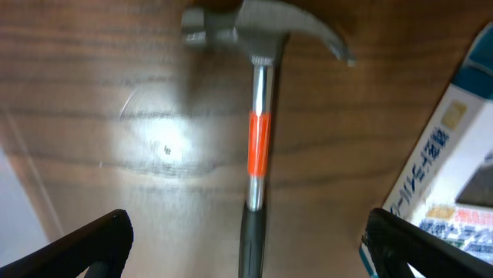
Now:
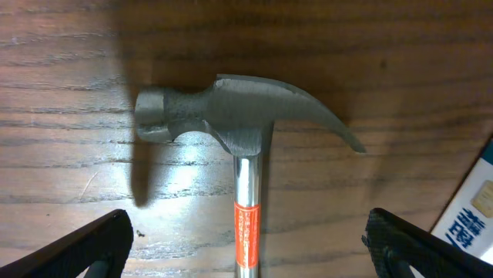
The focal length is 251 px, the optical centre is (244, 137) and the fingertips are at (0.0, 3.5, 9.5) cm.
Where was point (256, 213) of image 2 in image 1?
[267, 122]
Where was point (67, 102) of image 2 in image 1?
[122, 23]
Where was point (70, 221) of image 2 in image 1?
[110, 137]
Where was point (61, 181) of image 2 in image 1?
[107, 98]
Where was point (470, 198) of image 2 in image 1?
[440, 117]
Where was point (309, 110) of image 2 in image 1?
[314, 26]
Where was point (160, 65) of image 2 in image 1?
out of view
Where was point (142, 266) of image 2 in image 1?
[166, 183]
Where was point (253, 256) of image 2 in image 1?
[262, 165]
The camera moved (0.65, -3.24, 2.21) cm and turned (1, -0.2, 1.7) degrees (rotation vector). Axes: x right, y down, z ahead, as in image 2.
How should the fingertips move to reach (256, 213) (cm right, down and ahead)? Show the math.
Same point in image 1: (267, 122)
Lens distortion: small
Corrected for the turn = (267, 122) rotated by (-1, 0.2, -1.7) degrees = (267, 126)
Disparity in y = 126 - 213 = -87 px
Pixels from centre = 126 - 137 = -11 px
Depth = (focal length · move down - pixels from centre · move ahead) / disparity = (251 · (-3.24) - (-11) · 2.21) / (-87) = (-813.24 - (-24.31)) / (-87) = -788.93 / (-87) = 9.1 cm
Right of the camera = (x - centre x) · depth / focal length = (256 - 244) · 9.1 / 251 = 0.4 cm
Down from the camera = (y - centre y) · depth / focal length = (213 - 137) · 9.1 / 251 = 2.8 cm
Offset = (right, down, depth) - fingertips = (0.4, 2.8, 9.1) - (0.0, 3.5, 9.5) = (0.4, -0.7, -0.4) cm
Between the fingers? yes
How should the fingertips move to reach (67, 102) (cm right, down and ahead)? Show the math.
Same point in image 1: (122, 23)
Lens distortion: small
Corrected for the turn = (122, 23) rotated by (-1, 0.2, -1.7) degrees = (121, 32)
Disparity in y = 32 - 102 = -70 px
Pixels from centre = 32 - 137 = -105 px
Depth = (focal length · move down - pixels from centre · move ahead) / disparity = (251 · (-3.24) - (-105) · 2.21) / (-70) = (-813.24 - (-232.05)) / (-70) = -581.19 / (-70) = 8.3 cm
Right of the camera = (x - centre x) · depth / focal length = (67 - 244) · 8.3 / 251 = -5.9 cm
Down from the camera = (y - centre y) · depth / focal length = (102 - 137) · 8.3 / 251 = -1.2 cm
Offset = (right, down, depth) - fingertips = (-5.9, -1.2, 8.3) - (0.0, 3.5, 9.5) = (-5.9, -4.7, -1.2) cm
Between the fingers? no
